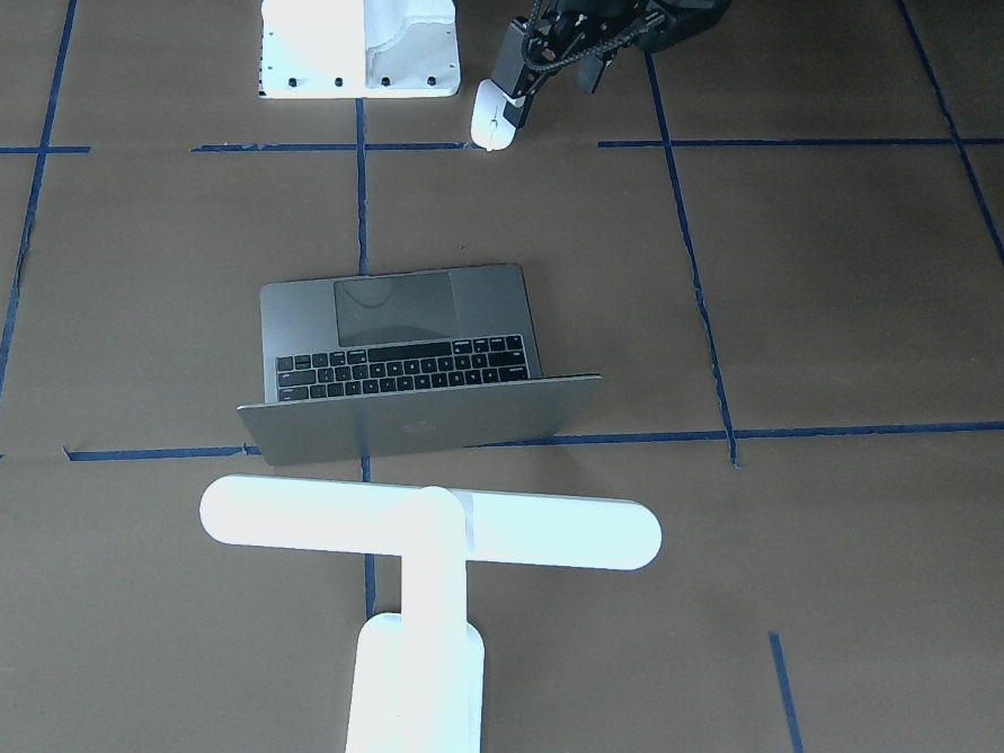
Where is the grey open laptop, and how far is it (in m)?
(326, 381), 0.852 m
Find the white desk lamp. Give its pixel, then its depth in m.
(417, 682), 0.422 m
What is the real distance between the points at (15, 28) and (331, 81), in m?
0.446
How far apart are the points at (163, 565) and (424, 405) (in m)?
0.337
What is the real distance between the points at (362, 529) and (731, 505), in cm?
51.6
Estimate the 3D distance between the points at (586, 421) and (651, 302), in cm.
17.4
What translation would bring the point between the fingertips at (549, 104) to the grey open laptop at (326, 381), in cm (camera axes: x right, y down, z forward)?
-22.0, 25.6, 14.7
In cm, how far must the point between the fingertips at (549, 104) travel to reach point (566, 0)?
12.4
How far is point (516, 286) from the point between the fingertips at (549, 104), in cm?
25.8
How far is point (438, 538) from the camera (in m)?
0.460
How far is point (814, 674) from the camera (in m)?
0.757
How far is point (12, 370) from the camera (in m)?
0.851
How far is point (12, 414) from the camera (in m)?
0.835
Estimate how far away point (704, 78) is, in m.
1.073
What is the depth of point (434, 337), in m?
0.882
